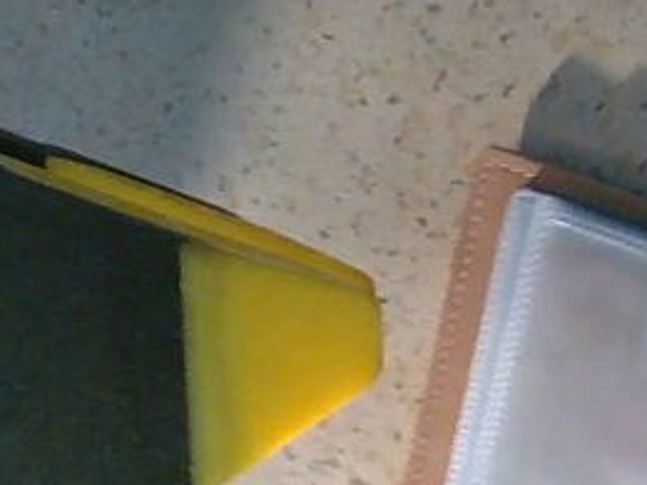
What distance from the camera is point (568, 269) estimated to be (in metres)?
0.166

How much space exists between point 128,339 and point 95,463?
0.058 ft

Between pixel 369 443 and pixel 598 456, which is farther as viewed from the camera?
pixel 369 443

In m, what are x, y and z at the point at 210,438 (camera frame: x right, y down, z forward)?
(-0.016, 0.027, 0.135)

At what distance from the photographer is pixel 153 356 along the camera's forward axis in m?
0.133

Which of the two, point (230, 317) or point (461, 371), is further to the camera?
point (461, 371)

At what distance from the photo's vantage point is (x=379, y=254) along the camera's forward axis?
220mm

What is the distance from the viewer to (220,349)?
0.135 m

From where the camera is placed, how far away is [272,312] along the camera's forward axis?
0.140 metres

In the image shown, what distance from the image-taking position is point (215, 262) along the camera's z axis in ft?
0.442

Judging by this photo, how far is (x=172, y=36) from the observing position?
0.884 feet

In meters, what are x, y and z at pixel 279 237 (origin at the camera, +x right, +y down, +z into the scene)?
(-0.007, 0.000, 0.176)

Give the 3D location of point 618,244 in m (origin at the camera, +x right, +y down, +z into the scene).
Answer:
(0.049, 0.000, 0.159)

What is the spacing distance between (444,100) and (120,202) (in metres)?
0.075

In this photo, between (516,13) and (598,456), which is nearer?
(598,456)

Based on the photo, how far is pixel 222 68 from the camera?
0.256 metres

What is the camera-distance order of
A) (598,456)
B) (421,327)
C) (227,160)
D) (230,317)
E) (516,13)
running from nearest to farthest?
1. (230,317)
2. (598,456)
3. (516,13)
4. (421,327)
5. (227,160)

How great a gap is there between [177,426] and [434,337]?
0.082 m

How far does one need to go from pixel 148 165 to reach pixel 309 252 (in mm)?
126

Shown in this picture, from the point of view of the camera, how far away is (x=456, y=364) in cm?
19.7

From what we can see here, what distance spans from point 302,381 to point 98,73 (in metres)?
0.180

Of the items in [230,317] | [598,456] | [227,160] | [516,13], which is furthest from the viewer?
[227,160]
